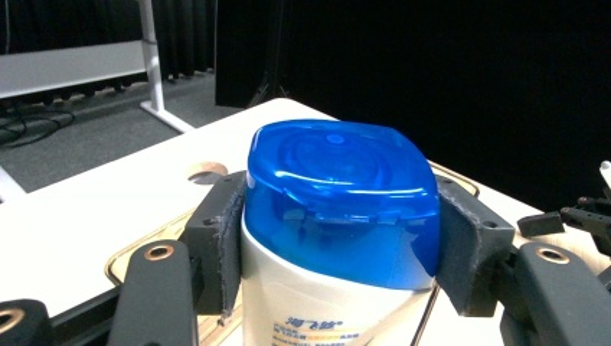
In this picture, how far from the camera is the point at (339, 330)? 80 millimetres
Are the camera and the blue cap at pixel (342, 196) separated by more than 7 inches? No
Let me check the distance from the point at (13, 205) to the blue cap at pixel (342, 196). 348 millimetres
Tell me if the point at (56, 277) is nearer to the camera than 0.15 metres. No
